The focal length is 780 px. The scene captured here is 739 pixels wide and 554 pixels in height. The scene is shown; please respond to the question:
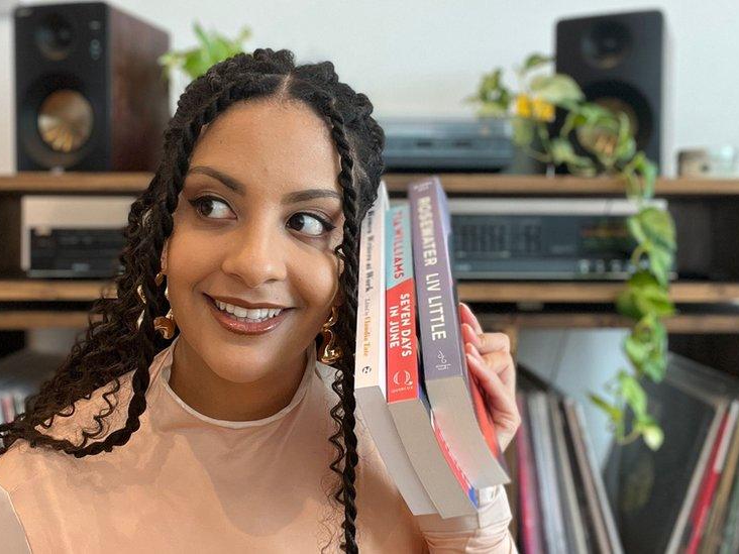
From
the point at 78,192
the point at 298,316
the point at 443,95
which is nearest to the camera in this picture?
the point at 298,316

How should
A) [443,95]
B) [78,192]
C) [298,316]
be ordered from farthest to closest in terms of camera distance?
[443,95], [78,192], [298,316]

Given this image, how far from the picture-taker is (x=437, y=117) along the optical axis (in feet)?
4.27

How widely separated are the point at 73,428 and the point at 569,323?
81 centimetres

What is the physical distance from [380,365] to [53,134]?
1005 mm

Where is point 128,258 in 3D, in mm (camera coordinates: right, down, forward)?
(-227, -17, 725)

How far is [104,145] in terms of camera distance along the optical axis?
128 centimetres

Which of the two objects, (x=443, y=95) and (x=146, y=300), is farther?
(x=443, y=95)

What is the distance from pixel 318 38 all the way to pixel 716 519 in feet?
3.75

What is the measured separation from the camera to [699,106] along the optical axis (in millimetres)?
1604

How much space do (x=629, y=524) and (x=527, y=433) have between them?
306mm

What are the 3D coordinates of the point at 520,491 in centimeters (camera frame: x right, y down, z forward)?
(25, 36, 133)

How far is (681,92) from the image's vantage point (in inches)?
63.1

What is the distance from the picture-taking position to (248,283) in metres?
0.61

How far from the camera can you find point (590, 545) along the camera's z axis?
4.46 ft

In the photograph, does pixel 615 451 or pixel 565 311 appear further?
pixel 615 451

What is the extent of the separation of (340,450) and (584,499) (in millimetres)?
797

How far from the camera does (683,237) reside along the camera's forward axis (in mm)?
1640

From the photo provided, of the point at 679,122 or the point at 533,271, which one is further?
the point at 679,122

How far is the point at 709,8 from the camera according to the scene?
1.59 meters

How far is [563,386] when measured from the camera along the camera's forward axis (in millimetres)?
1664

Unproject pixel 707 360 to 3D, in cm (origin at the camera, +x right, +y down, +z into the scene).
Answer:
(65, 16, 156)

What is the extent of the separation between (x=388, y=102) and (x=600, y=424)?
2.64ft
